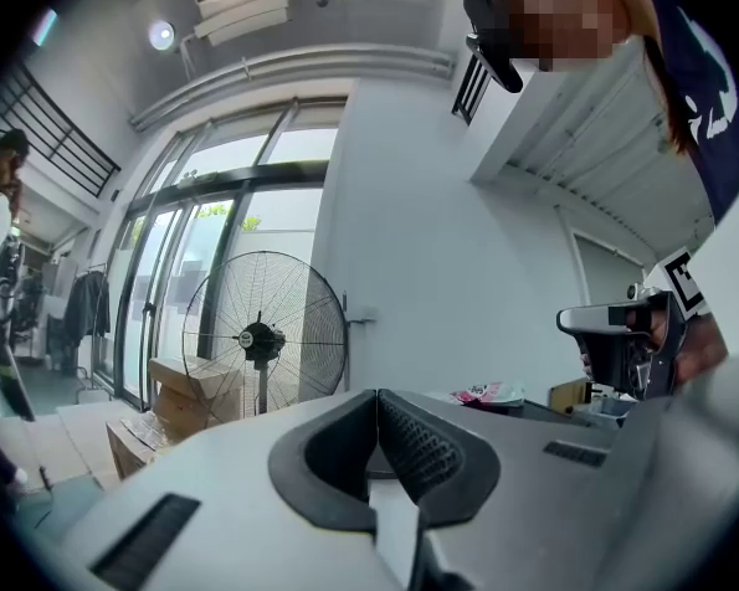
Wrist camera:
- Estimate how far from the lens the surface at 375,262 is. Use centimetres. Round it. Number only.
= 116
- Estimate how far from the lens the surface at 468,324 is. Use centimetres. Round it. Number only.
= 110
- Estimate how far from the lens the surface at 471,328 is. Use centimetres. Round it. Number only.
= 109
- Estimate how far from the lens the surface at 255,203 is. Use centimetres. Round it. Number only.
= 164
